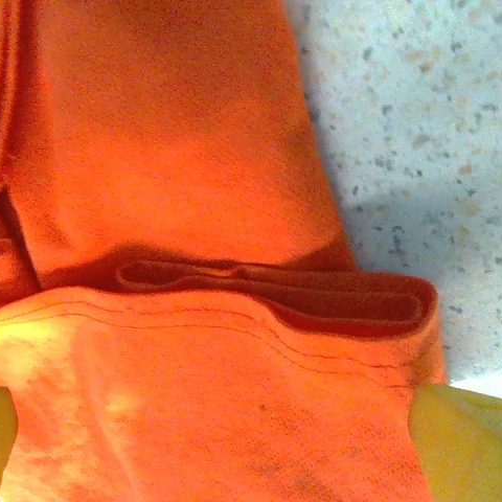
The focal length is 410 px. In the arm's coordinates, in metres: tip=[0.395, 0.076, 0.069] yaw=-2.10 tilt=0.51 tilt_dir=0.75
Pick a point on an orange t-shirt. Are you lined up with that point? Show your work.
Orange t-shirt: at (100, 166)
Spot straight below the gripper: (268, 334)
Gap right in the image ≈ -0.059 m
Gap up in the image ≈ 0.048 m
Image right, in the arm's axes = (cos(yaw), sin(yaw)) = (cos(-2.10), sin(-2.10)) = (-0.505, -0.863)
Image up, in the arm's axes = (-sin(yaw), cos(yaw)) = (0.863, -0.505)
Move = gap right × image right + gap up × image up = -0.059 × (-0.505, -0.863) + 0.048 × (0.863, -0.505) = (0.071, 0.027) m
New position = tip + move = (0.395, 0.076) + (0.071, 0.027) = (0.466, 0.103) m
Length of the move = √(0.071² + 0.027²) = 0.076 m
Lined up (within 0.02 m)? 0.076 ≥ 0.02, so no
